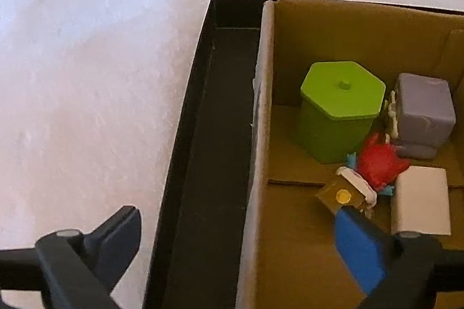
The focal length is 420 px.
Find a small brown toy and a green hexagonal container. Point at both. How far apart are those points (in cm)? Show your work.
Small brown toy: pixel (344, 194), depth ≈ 25.0 cm
Green hexagonal container: pixel (336, 117), depth ≈ 24.9 cm
Gap across the image ≈ 4.8 cm
Depth gap = 25.0 − 24.9 = 0.1 cm
Straight-line distance = √(gap across the image² + depth gap²) = √(4.8² + 0.1²) = 4.8 cm
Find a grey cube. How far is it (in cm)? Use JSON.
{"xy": [421, 112], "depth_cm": 25.9}
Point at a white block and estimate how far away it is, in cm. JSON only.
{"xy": [421, 209], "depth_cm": 24.0}
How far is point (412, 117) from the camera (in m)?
0.259
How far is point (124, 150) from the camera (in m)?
0.314
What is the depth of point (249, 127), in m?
0.320
